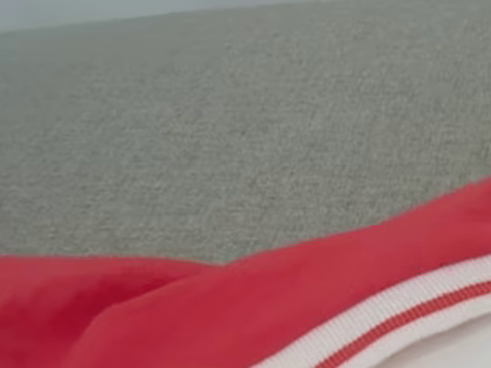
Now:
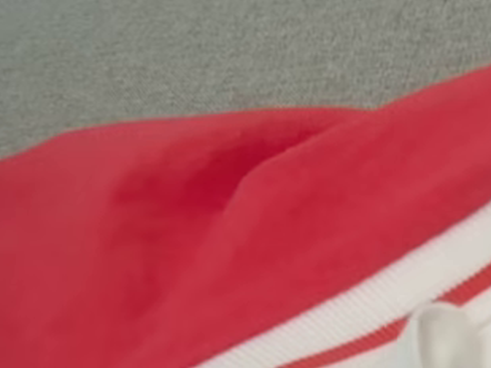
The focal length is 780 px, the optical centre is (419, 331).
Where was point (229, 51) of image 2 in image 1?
[108, 196]
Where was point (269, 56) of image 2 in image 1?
[141, 204]
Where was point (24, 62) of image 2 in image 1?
out of view
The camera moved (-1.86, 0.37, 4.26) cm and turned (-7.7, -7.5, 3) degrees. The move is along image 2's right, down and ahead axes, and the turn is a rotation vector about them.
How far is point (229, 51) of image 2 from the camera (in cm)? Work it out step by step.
Same point in image 1: (108, 196)
Lens distortion: small
With the camera's turn undone = (108, 196) rotated by (7.7, 7.5, -3) degrees = (204, 107)
Parallax in y = 107 - 51 = 56 px
Pixels from centre = 107 - 331 = -224 px
Depth = (focal length · move down - pixels from centre · move ahead) / parallax = (780 · 0.37 - (-224) · 4.26) / 56 = (288.6 - (-954.24)) / 56 = 1242.84 / 56 = 22.2 cm
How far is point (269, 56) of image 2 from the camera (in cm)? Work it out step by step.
Same point in image 1: (141, 204)
Lens distortion: small
With the camera's turn undone = (141, 204) rotated by (7.7, 7.5, -3) degrees = (236, 112)
Parallax in y = 112 - 56 = 56 px
Pixels from centre = 112 - 331 = -219 px
Depth = (focal length · move down - pixels from centre · move ahead) / parallax = (780 · 0.37 - (-219) · 4.26) / 56 = (288.6 - (-932.94)) / 56 = 1221.54 / 56 = 21.8 cm
